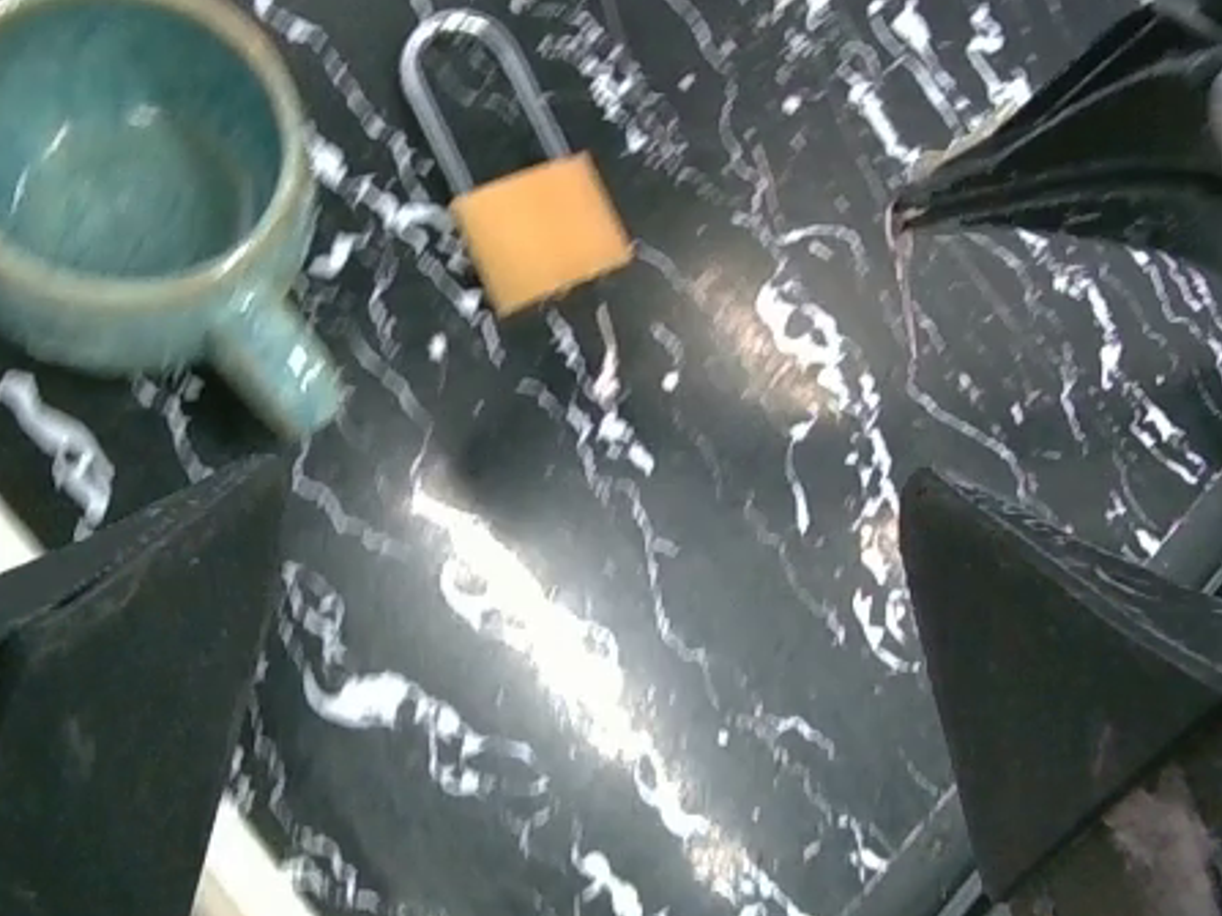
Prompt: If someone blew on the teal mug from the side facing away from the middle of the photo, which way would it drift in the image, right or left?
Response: Right

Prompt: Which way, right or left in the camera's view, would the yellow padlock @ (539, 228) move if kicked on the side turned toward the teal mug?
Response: Right

